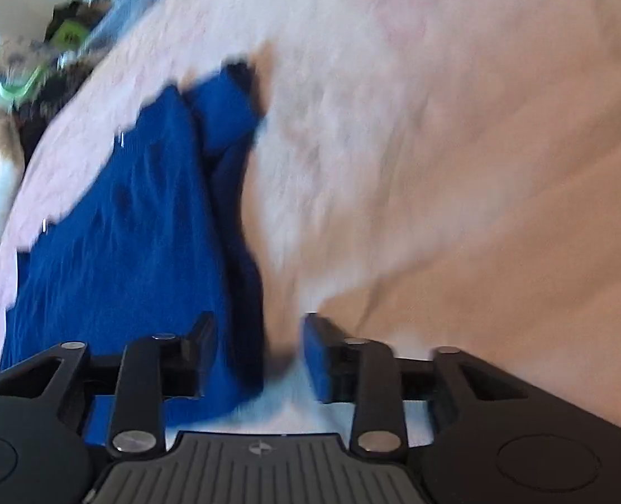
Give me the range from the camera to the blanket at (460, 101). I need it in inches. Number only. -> 6.1
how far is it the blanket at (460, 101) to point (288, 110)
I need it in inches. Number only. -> 4.0
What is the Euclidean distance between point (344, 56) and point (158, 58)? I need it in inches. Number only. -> 11.2
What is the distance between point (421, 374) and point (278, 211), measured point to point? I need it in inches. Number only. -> 5.1
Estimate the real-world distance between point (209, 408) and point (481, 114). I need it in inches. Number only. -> 6.6
